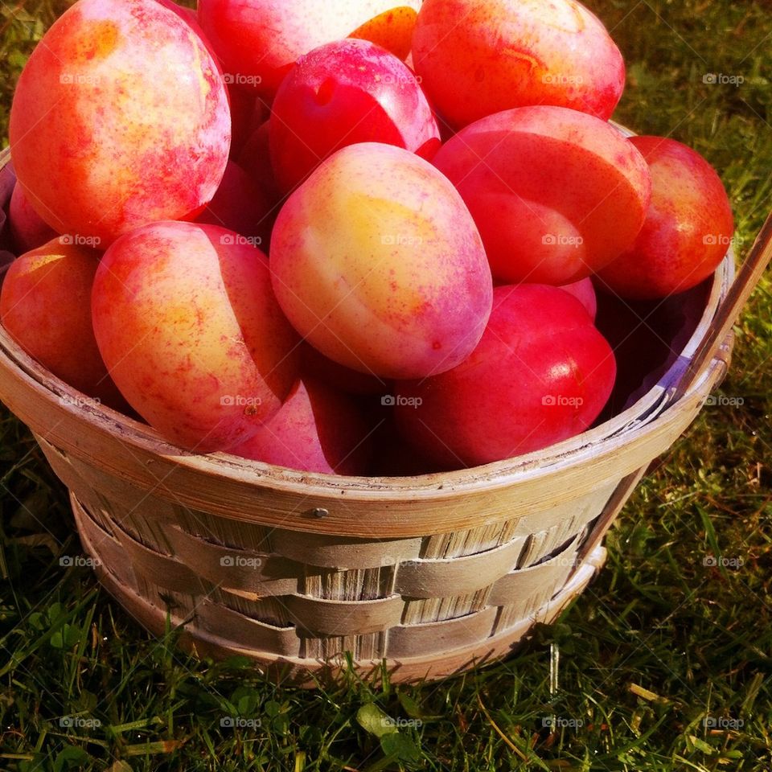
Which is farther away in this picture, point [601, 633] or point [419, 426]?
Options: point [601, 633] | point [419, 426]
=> point [601, 633]
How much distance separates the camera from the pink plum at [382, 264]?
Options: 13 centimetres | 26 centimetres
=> 26 centimetres
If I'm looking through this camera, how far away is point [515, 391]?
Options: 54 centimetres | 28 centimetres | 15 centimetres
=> 28 centimetres
